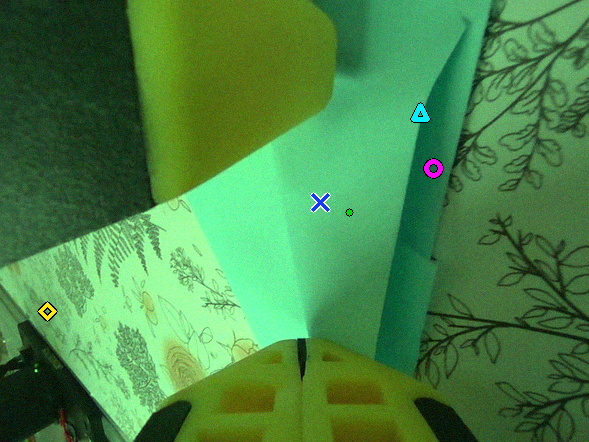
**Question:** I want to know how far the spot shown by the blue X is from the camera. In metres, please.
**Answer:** About 0.088 metres from the camera.

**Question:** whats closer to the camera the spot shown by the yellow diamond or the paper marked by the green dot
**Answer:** Closer: the paper marked by the green dot

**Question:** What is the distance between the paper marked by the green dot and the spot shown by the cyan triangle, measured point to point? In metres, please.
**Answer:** I'd say 0.027 metres.

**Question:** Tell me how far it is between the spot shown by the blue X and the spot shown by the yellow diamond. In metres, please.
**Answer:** Approximately 0.357 metres.

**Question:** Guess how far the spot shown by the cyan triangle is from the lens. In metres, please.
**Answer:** Looks like 0.068 metres.

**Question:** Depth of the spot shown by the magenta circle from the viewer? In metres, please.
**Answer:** Roughly 0.070 metres from the viewpoint.

